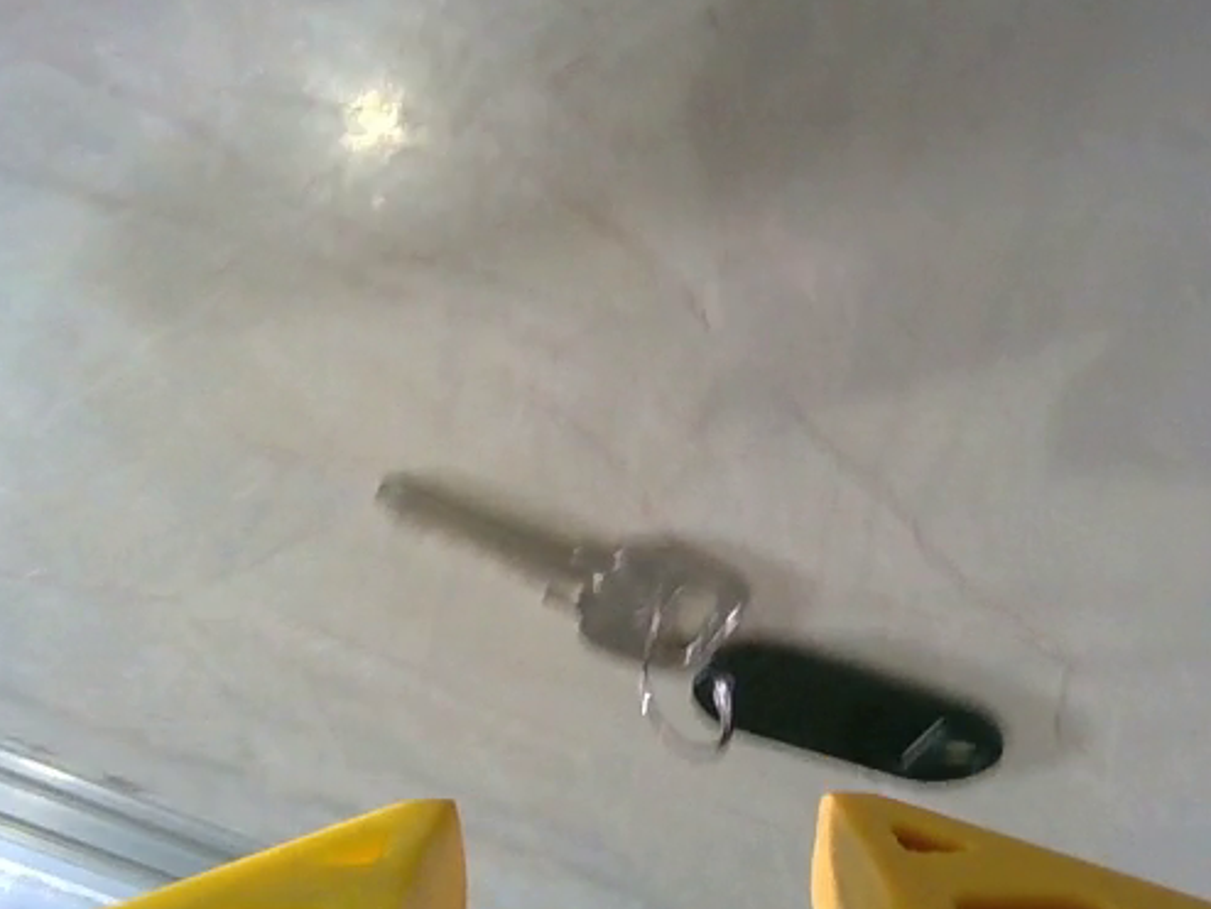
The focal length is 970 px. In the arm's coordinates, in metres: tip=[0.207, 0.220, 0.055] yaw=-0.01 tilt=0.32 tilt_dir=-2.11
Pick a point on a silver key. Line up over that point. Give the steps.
Silver key: pixel (658, 601)
Going straight down, the gripper lands at: (690, 525)
Offset right in the picture ≈ -0.004 m
Offset up in the picture ≈ -0.017 m
Picture right, in the arm's axes = (cos(yaw), sin(yaw)) = (cos(-0.01), sin(-0.01)) = (1.000, -0.010)
Picture up, in the arm's axes = (-sin(yaw), cos(yaw)) = (0.010, 1.000)
Move = offset right × picture right + offset up × picture up = -0.004 × (1.000, -0.010) + (-0.017) × (0.010, 1.000) = (-0.004, -0.017) m
New position = tip + move = (0.207, 0.220) + (-0.004, -0.017) = (0.203, 0.203) m
Distance to move = √((-0.004)² + (-0.017)²) = 0.017 m
Lined up to begin with (within 0.02 m)? 0.017 < 0.02, so yes
